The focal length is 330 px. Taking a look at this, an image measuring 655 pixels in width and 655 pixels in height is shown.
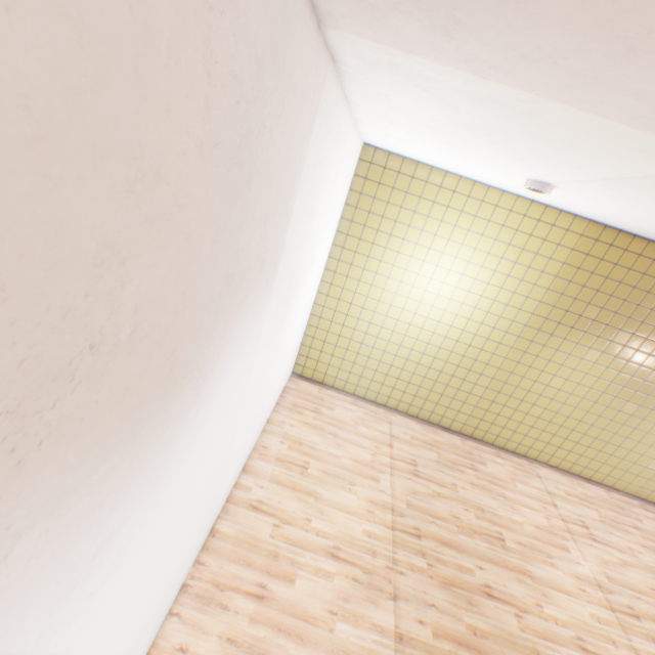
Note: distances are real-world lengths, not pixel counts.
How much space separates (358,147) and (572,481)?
7.35 m

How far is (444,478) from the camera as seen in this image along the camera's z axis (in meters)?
5.46

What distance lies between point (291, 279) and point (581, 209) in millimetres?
4038

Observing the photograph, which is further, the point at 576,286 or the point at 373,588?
the point at 576,286

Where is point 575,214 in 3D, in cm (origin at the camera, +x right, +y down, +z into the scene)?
(378, -172, 499)

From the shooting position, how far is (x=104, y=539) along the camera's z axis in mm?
1252

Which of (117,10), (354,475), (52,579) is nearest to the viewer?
(117,10)

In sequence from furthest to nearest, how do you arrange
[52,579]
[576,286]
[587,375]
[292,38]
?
[587,375], [576,286], [292,38], [52,579]

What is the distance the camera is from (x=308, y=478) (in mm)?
4637

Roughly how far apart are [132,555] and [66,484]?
977mm

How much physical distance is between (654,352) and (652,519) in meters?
3.29

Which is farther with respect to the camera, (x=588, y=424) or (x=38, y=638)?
(x=588, y=424)

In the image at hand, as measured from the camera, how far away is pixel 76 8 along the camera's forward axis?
522mm

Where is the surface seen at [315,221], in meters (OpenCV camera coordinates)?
(-0.12, -1.09, 3.36)

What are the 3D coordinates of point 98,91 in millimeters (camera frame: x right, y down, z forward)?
(-424, -438, 607)

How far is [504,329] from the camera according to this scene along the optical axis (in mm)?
5840

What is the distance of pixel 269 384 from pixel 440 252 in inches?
141

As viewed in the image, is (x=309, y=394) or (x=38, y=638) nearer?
(x=38, y=638)

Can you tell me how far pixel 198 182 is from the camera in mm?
1028

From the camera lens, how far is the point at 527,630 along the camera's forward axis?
3709 mm

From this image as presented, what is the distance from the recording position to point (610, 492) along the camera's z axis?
6516 mm

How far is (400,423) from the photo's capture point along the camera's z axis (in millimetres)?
6445

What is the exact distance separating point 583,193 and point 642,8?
122 inches
